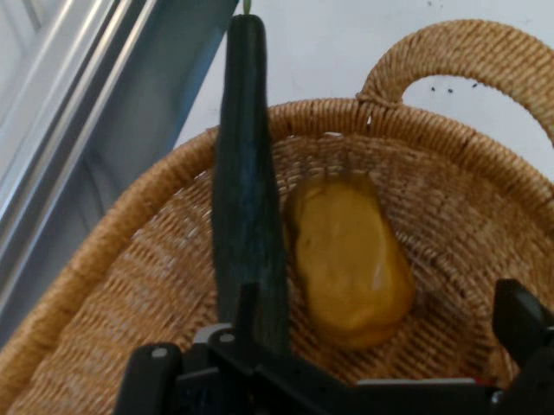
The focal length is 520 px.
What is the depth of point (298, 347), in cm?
30.4
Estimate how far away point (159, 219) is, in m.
0.291
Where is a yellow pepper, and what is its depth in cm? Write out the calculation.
Location: (351, 260)
Opposite edges: (318, 176), (379, 343)
Size in pixels = √((379 − 318)² + (343 − 176)²) = 178 px
Real size ≈ 9.2 cm
Distance from the camera = focal length × real size / size in pixels = 520 × 9.2 / 178 = 26.9 cm
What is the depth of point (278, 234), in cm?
24.8
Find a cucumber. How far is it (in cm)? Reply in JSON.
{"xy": [247, 173], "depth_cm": 24.2}
